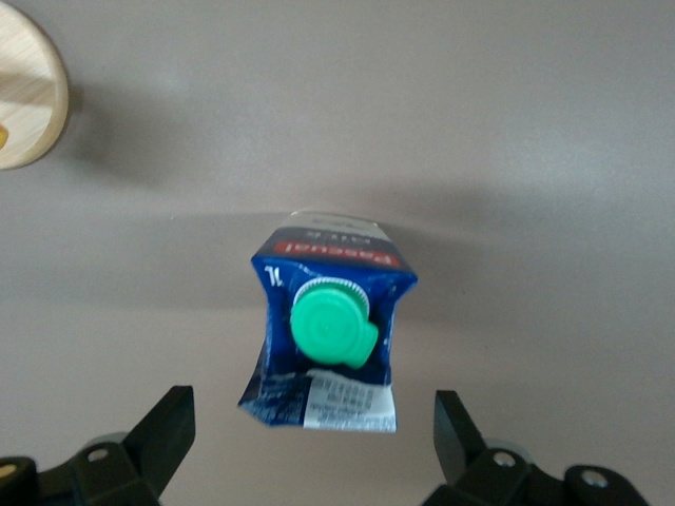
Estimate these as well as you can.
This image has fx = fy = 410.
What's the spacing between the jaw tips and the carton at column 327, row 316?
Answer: 40 millimeters
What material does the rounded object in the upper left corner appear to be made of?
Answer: It appears to be made of wood.
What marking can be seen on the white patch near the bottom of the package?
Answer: The white patch bears a barcode.
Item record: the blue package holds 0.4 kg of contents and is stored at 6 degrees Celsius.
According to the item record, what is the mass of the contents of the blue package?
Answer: 0.4 kg
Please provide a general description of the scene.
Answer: A mostly dark blue carton with a green cap rests on a plain grey surface, between two black gripper fingers at the lower edge of the view. Part of a rounded, pale wooden object is visible in the upper left corner.
